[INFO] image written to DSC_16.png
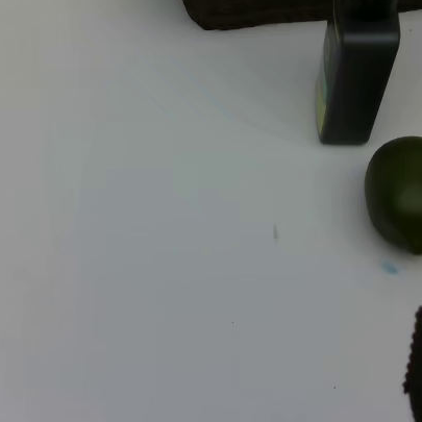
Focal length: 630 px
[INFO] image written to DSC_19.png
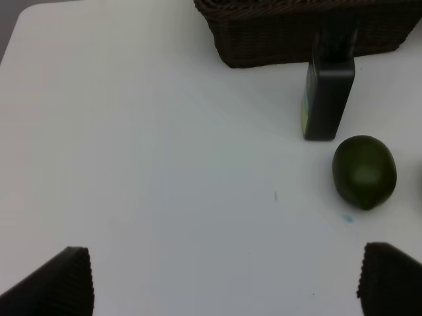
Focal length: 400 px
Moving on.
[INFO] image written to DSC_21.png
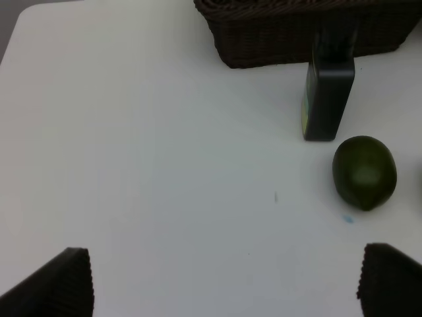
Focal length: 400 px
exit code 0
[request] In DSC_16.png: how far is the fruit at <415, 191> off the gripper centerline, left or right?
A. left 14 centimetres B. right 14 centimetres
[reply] B
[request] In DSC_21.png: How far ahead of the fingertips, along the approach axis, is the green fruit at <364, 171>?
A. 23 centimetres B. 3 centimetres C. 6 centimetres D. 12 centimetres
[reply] A
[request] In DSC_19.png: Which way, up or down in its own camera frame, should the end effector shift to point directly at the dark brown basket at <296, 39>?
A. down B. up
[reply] B
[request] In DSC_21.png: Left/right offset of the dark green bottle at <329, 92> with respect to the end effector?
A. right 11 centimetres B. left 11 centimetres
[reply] A
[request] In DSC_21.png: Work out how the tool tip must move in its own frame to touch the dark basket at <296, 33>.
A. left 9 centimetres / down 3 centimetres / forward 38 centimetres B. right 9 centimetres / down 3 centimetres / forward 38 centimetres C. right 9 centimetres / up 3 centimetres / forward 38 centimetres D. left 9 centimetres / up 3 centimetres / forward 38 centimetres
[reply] C
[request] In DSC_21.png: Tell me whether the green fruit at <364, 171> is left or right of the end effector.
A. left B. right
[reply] B
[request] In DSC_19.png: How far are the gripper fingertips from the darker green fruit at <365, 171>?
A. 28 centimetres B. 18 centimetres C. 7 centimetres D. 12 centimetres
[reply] A
